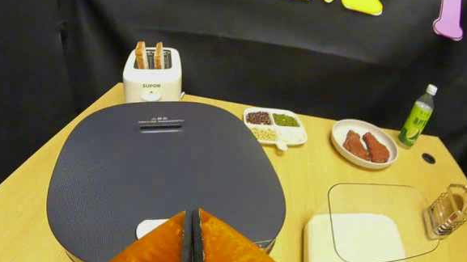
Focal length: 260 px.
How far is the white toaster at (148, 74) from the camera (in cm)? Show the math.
Actual size ≈ 11.5 cm
Endpoints: (123, 75), (181, 73)
Apparent size = √((181 - 123)² + (75 - 73)²) = 58 px
Distance = focal length × actual size / apparent size = 260 × 11.5 / 58 = 51.6 cm
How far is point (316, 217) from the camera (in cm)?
33.7
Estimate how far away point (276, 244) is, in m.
0.326
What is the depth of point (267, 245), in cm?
15.0
